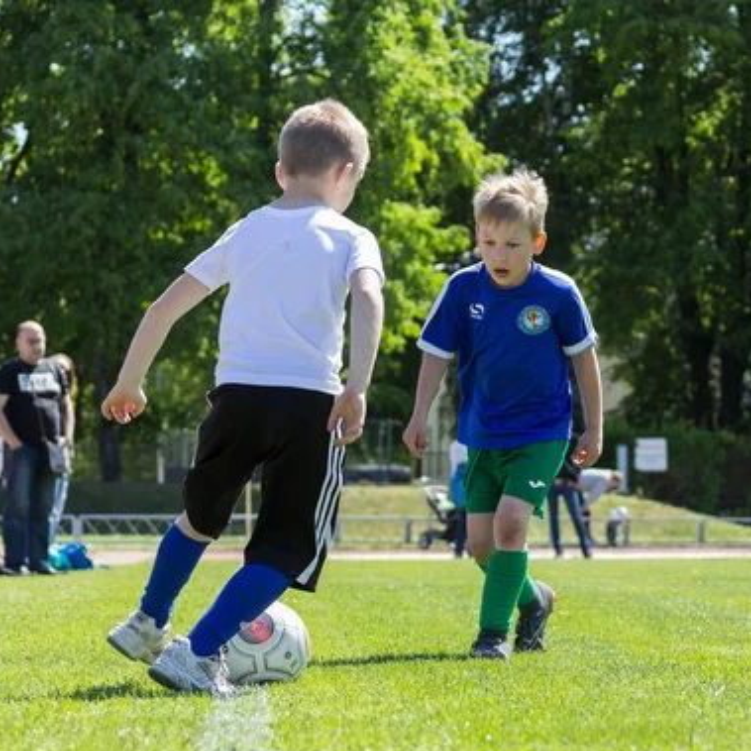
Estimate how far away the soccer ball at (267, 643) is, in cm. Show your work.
Edge pixels: (225, 650), (310, 650)
Physical span ~ 29.1 cm
Span in pixels = 310 - 225 = 85 px
Focal length ~ 1990 px
Distance from the camera = focal length * physical span / span in pixels = 1990 * 29.1 / 85 = 681.3 cm
